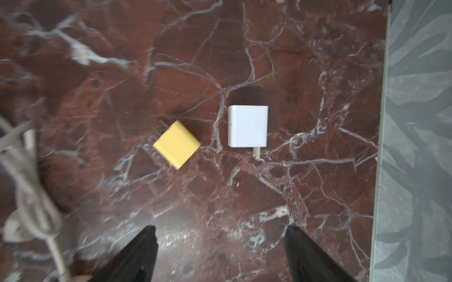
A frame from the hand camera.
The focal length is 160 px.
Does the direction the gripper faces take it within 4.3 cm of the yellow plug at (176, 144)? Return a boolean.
false
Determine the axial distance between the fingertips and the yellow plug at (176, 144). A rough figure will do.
11 cm
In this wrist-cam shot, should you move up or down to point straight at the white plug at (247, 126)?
up
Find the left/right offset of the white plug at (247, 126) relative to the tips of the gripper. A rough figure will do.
3 cm right
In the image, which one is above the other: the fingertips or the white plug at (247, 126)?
the white plug at (247, 126)
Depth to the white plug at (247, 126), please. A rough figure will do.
20 cm
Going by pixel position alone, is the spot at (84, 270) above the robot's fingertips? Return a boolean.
false
